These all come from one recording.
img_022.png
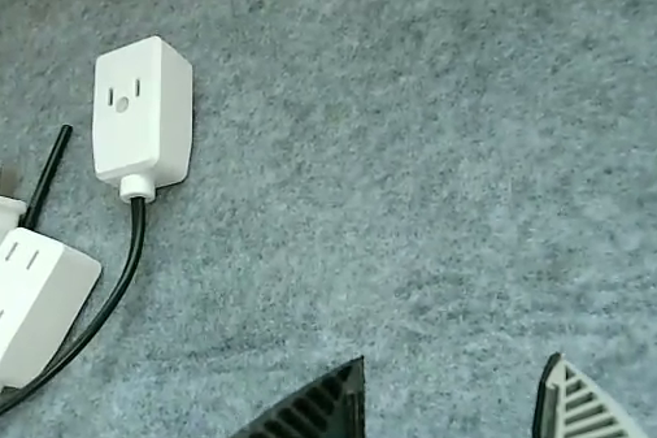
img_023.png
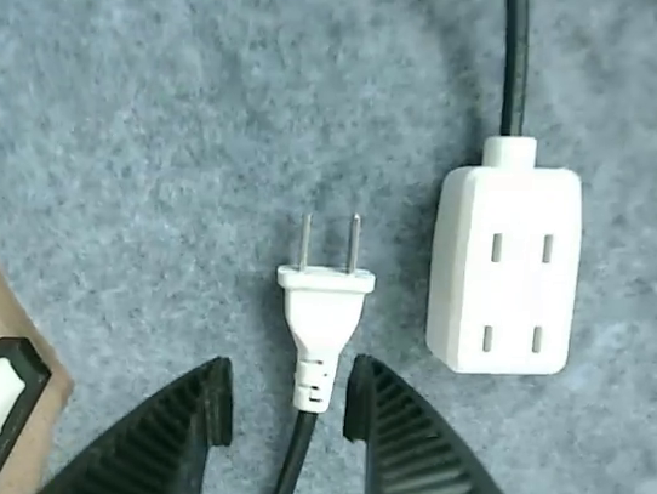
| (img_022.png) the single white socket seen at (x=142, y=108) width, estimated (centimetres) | 3.3 |
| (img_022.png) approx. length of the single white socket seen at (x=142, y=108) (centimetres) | 5.6 |
